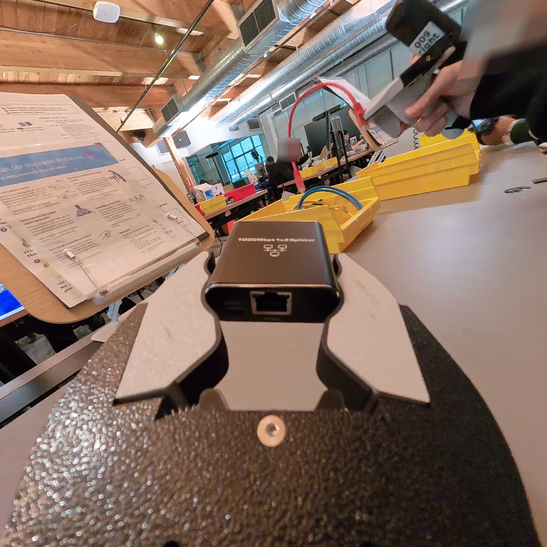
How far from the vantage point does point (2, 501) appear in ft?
0.69

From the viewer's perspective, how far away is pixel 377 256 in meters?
0.40

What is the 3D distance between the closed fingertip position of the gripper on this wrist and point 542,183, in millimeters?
607

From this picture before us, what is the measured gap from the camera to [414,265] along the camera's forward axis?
1.097ft

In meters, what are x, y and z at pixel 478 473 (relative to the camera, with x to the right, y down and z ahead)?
(0.041, 0.040, 0.046)

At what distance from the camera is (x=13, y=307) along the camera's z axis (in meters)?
1.24

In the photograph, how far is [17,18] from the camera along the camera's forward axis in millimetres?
2712

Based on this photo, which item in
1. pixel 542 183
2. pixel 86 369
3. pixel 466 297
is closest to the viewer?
pixel 86 369

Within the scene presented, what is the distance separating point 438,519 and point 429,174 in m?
0.77

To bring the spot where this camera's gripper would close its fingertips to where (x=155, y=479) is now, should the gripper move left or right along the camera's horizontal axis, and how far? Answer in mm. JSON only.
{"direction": "left", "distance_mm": 21}

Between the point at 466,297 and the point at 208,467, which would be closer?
the point at 208,467

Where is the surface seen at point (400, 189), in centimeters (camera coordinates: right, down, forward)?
(37.4, -24.7, 67.7)

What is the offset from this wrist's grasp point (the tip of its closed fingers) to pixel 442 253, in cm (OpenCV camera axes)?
(24.8, -1.9, 19.4)

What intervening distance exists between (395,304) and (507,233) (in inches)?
14.88

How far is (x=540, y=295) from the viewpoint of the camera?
0.22 metres

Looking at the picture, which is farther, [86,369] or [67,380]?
[67,380]

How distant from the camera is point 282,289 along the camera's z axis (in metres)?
0.09

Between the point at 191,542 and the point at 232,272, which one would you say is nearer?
the point at 191,542

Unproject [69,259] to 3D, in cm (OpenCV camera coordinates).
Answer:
(-31.8, -2.2, 35.7)

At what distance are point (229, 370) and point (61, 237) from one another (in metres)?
0.35

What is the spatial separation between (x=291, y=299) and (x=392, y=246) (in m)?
0.38

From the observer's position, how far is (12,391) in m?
0.40

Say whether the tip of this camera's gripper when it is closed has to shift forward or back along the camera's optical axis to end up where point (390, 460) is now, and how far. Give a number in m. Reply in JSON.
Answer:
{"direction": "back", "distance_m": 0.098}

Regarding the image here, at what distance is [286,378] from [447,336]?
155mm

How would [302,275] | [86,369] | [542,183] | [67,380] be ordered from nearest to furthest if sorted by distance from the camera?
[86,369] < [302,275] < [67,380] < [542,183]

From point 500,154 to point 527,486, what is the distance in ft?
3.23

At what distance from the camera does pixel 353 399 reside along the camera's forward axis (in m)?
0.07
